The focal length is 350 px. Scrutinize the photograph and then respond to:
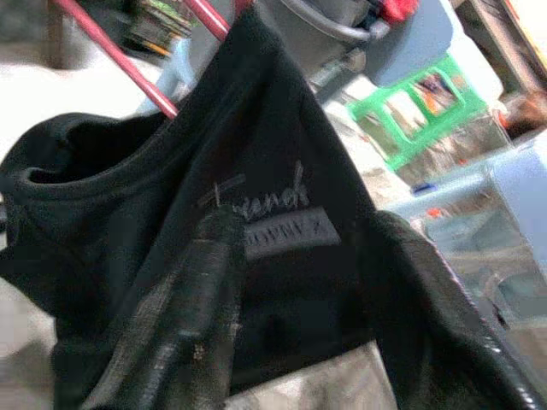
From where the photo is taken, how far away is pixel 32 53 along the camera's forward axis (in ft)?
2.828

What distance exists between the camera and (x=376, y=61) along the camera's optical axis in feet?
2.353

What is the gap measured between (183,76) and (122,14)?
44.4 cm

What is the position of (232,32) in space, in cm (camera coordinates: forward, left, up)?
(11.3, 1.4, 5.6)

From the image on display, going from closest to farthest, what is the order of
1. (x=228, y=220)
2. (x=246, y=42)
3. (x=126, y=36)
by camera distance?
(x=228, y=220) < (x=246, y=42) < (x=126, y=36)

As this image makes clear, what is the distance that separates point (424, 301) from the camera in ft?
0.200

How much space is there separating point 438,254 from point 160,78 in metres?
0.862

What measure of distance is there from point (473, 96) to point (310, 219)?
1.234 m

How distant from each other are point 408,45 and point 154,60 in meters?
0.716

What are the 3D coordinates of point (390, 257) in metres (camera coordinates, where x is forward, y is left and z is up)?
(0.074, -0.025, -0.012)

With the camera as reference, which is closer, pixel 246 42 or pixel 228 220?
pixel 228 220

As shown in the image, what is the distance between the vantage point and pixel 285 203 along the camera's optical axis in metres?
0.157

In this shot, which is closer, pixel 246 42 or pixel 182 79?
pixel 246 42

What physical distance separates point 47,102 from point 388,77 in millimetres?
812

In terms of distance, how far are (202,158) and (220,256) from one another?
85 millimetres

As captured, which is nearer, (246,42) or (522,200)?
(246,42)

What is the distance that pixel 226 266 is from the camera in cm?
6.9

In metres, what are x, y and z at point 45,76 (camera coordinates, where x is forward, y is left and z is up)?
(0.859, 0.577, 0.321)

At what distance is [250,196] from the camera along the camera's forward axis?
158 mm

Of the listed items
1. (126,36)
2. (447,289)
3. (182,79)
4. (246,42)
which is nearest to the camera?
(447,289)

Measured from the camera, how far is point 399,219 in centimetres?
8.7

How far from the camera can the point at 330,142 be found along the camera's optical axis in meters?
0.130

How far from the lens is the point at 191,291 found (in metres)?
0.061
